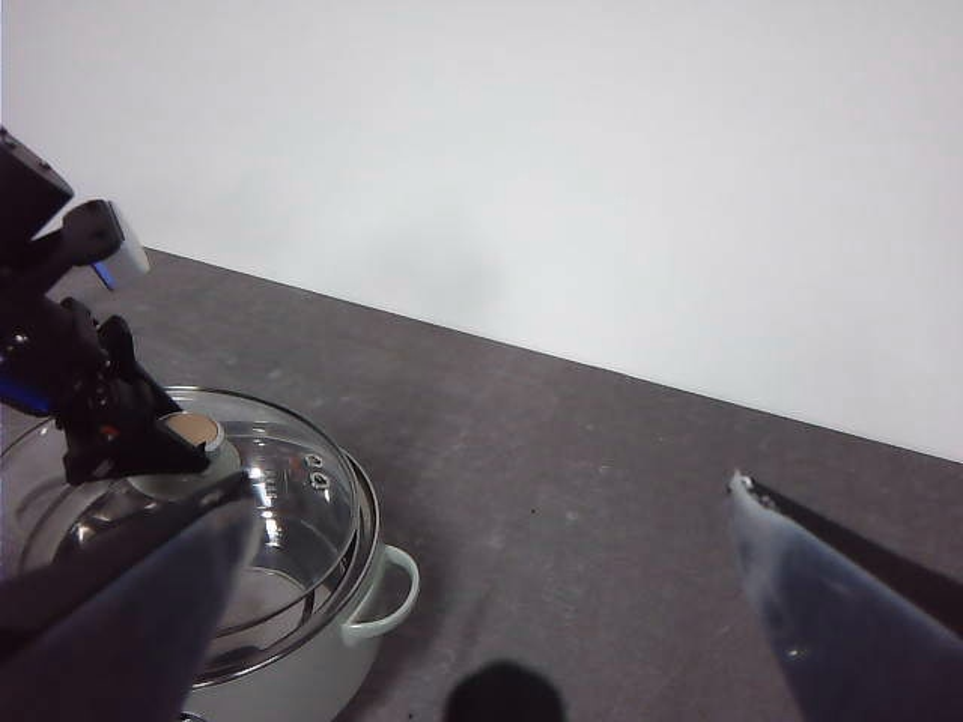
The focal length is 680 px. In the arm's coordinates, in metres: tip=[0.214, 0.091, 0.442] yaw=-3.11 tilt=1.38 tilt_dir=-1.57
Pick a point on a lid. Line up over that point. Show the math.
Lid: pixel (303, 477)
Going straight down, the gripper lands: below the picture
Gap right in the picture ≈ -0.109 m
Gap up in the picture ≈ 0.309 m
Picture right, in the arm's axes = (cos(yaw), sin(yaw)) = (cos(-3.11), sin(-3.11)) = (-1.000, -0.032)
Picture up, in the arm's axes = (-sin(yaw), cos(yaw)) = (0.032, -1.000)
Move = gap right * picture right + gap up * picture up = -0.109 * (-1.000, -0.032) + 0.309 * (0.032, -1.000) = (0.119, -0.306) m
Target = tip + move = (0.214, 0.091) + (0.119, -0.306) = (0.333, -0.215) m
Distance to move = sqrt(0.119^2 + (-0.306)^2) = 0.328 m
Lined up before moving (within 0.02 m)? 0.328 >= 0.02, so no
